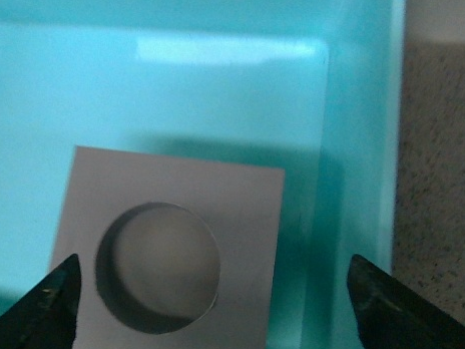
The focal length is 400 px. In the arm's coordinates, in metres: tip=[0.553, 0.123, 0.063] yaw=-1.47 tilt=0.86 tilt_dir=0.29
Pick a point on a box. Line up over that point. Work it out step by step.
Box: at (9, 49)
Where the gripper would land: (224, 279)
Gap right in the image ≈ -0.160 m
Gap up in the image ≈ 0.168 m
Image right, in the arm's axes = (cos(yaw), sin(yaw)) = (cos(-1.47), sin(-1.47)) = (0.101, -0.995)
Image up, in the arm's axes = (-sin(yaw), cos(yaw)) = (0.995, 0.101)
Move = gap right × image right + gap up × image up = -0.160 × (0.101, -0.995) + 0.168 × (0.995, 0.101) = (0.151, 0.176) m
New position = tip + move = (0.553, 0.123) + (0.151, 0.176) = (0.704, 0.299) m
Distance to move = √(0.151² + 0.176²) = 0.232 m
Lined up before moving (within 0.02 m)? 0.232 ≥ 0.02, so no
